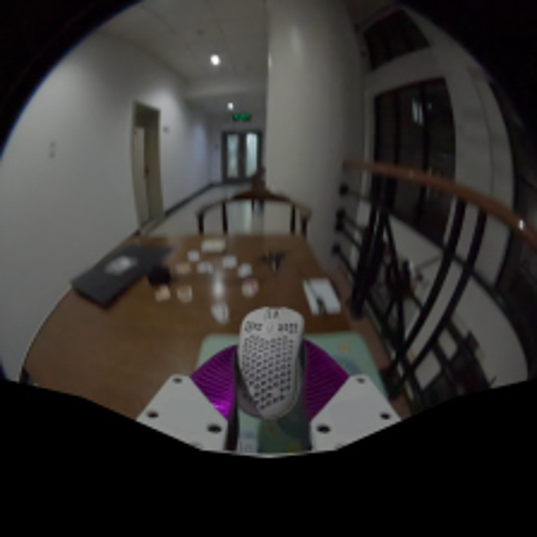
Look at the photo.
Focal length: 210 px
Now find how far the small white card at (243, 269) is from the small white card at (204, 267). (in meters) around 0.102 m
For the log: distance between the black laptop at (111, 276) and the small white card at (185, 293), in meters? around 0.247 m
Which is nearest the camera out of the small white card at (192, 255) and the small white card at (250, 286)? the small white card at (250, 286)
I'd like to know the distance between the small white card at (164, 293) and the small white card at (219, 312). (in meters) around 0.148 m
